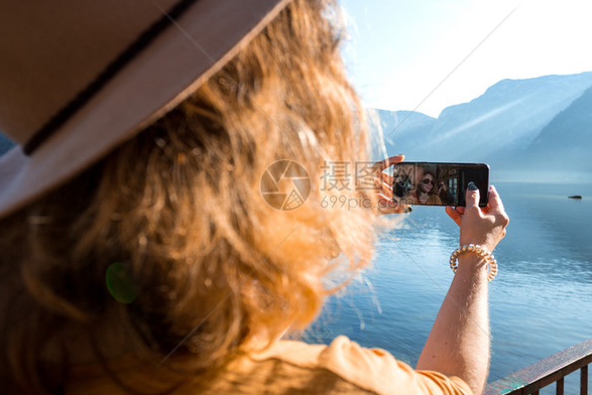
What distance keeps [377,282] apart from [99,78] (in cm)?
2506

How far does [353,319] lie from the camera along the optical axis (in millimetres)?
21299

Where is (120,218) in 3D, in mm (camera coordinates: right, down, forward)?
(-226, 27, 680)

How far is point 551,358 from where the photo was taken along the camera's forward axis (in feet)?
6.21

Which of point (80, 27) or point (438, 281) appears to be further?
point (438, 281)

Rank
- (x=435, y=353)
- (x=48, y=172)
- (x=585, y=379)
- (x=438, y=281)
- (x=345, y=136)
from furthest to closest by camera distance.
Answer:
(x=438, y=281), (x=585, y=379), (x=435, y=353), (x=345, y=136), (x=48, y=172)

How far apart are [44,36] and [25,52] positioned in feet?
0.13

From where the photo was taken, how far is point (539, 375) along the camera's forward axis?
1.74 metres

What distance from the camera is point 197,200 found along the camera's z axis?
27.1 inches

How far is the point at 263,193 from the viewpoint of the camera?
29.4 inches

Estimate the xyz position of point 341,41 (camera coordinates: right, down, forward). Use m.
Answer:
(0.08, -0.27, 0.87)

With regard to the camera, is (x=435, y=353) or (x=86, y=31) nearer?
(x=86, y=31)

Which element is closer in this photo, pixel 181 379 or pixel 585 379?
pixel 181 379

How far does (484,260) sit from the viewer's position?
51.0 inches

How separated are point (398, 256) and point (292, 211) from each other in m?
30.0

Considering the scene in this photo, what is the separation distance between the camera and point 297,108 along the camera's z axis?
2.56ft

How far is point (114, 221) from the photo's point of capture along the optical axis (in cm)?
69

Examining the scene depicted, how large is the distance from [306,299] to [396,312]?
21487 mm

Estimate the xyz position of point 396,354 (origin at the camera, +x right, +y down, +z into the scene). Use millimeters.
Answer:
(3382, 5224, 16718)

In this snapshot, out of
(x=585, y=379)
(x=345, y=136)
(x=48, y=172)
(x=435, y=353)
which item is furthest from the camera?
(x=585, y=379)

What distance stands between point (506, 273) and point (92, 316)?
33.4m

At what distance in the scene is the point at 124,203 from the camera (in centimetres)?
69

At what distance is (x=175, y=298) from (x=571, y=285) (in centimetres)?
3218
